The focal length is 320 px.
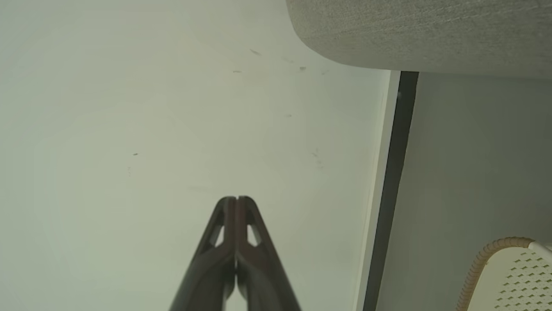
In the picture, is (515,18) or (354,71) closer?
(515,18)

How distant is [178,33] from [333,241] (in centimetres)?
56.8

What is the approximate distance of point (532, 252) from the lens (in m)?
0.34

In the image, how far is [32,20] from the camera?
505 millimetres

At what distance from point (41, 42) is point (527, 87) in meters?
0.77

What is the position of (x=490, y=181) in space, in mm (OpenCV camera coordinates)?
(353, 44, 525)

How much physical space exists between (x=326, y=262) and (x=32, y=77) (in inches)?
29.41

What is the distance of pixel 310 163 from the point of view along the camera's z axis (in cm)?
68.4

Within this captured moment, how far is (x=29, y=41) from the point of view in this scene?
0.51 metres

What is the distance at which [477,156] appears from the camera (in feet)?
1.81

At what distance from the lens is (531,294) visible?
393 mm

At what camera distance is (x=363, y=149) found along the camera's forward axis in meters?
0.69

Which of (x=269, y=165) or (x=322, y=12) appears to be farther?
(x=269, y=165)

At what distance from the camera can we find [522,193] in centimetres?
47.2

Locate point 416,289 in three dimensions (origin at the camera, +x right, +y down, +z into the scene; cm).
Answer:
(32.1, 30.3, 68.6)

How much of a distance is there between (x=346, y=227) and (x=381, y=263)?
161mm

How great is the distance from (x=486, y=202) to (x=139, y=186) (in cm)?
64.7

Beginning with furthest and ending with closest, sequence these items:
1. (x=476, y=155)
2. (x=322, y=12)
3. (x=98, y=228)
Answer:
(x=98, y=228), (x=476, y=155), (x=322, y=12)

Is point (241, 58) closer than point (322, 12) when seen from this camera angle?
No

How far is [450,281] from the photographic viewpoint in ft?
1.95

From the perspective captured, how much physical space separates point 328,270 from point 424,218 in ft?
0.89

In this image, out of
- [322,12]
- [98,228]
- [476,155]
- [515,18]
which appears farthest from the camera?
[98,228]

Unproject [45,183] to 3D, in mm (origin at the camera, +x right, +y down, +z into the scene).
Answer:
(-471, 53, 585)
